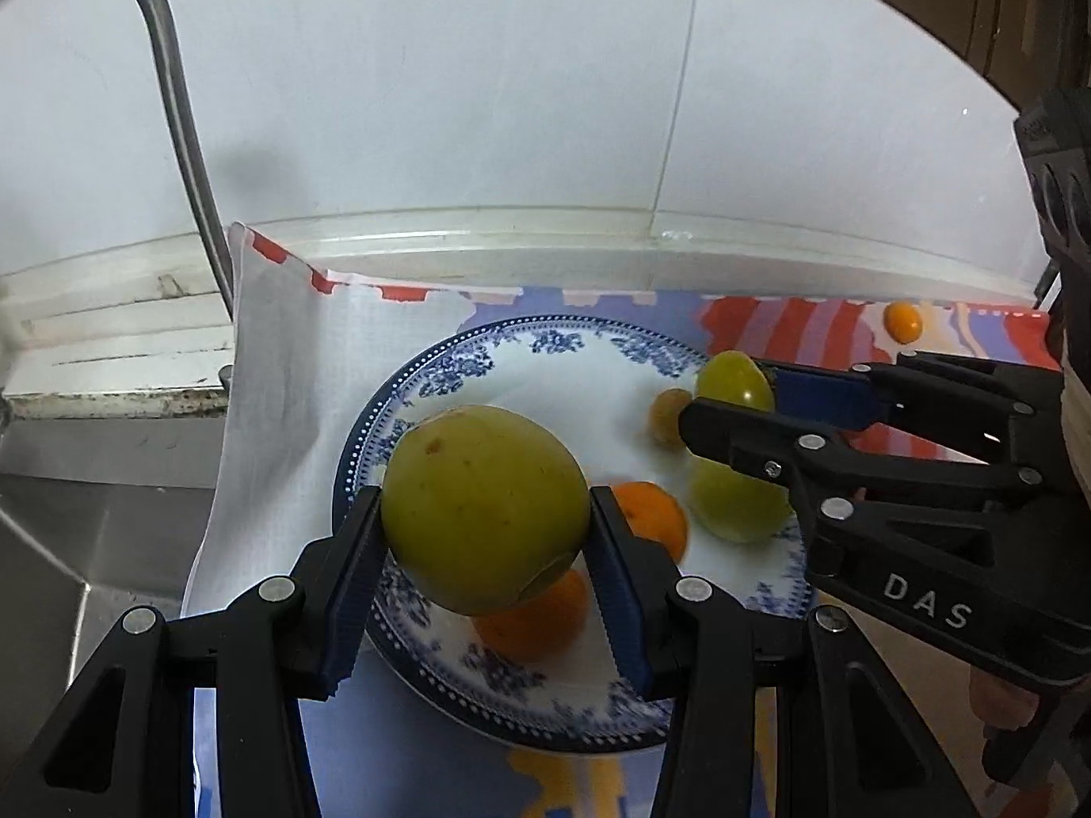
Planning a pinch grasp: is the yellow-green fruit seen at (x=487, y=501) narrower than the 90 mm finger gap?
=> Yes
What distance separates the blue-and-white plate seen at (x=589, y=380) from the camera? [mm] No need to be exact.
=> Around 250 mm.
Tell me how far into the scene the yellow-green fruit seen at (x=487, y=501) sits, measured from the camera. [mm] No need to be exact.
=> Roughly 90 mm from the viewpoint.
